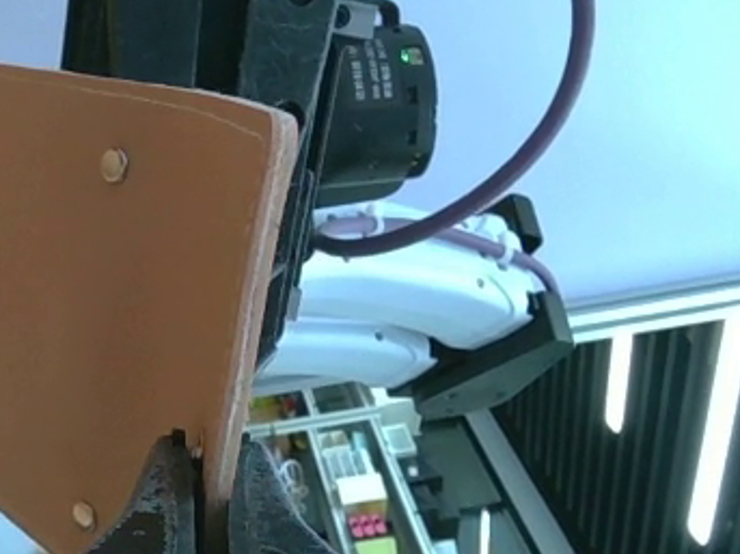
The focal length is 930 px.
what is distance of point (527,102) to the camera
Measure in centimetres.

Approx. 80.4 centimetres.

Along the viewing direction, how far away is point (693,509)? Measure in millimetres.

Approx. 4097 millimetres.

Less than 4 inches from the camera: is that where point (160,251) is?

Nope.

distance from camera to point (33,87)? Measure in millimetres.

Approx. 155 millimetres.

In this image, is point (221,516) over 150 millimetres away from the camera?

Nope.

